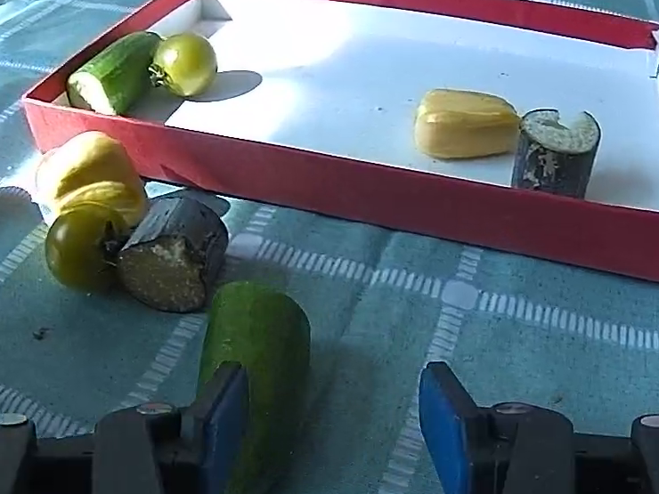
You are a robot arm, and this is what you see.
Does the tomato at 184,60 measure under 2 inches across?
yep
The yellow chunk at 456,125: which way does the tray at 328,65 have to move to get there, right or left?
right
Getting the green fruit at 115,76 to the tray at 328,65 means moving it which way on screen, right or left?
right
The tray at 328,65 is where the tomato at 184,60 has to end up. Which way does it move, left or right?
right
